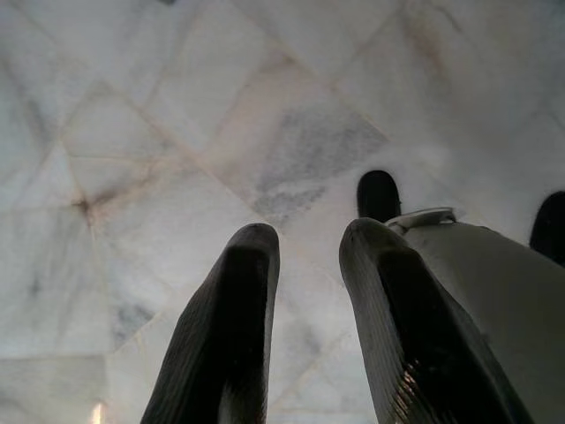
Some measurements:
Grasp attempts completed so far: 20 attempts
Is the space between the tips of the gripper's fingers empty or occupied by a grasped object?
The space between the fingertips is empty.

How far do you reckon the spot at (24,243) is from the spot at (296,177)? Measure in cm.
61.1

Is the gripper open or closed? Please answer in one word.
Open

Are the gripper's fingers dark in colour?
Yes, the gripper's fingers are dark in colour.

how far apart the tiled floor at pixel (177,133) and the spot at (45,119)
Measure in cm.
29.9

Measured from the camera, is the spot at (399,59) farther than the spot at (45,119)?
No

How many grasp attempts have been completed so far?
20 attempts

